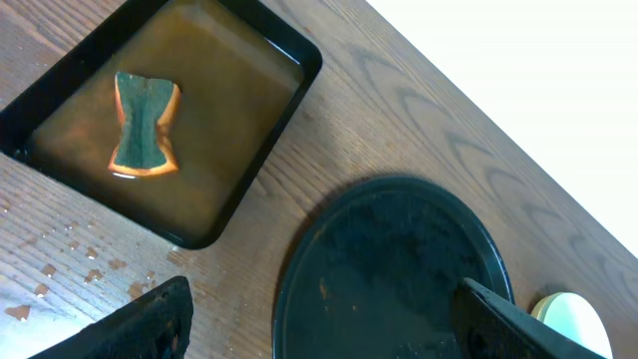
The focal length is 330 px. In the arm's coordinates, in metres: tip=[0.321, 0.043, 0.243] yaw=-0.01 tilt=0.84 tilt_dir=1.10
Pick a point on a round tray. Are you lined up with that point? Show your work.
Round tray: pixel (397, 240)
Spot straight below the gripper: (201, 276)
Gap right in the image ≈ 0.235 m
Gap up in the image ≈ 0.046 m
Image right, in the arm's axes = (cos(yaw), sin(yaw)) = (cos(-0.01), sin(-0.01)) = (1.000, -0.010)
Image up, in the arm's axes = (-sin(yaw), cos(yaw)) = (0.010, 1.000)
Move = gap right · image right + gap up · image up = 0.235 · (1.000, -0.010) + 0.046 · (0.010, 1.000) = (0.235, 0.044) m
New position = tip + move = (0.321, 0.043) + (0.235, 0.044) = (0.556, 0.087) m
Distance to move = √(0.235² + 0.044²) = 0.239 m
Lined up (within 0.02 m)? 0.239 ≥ 0.02, so no
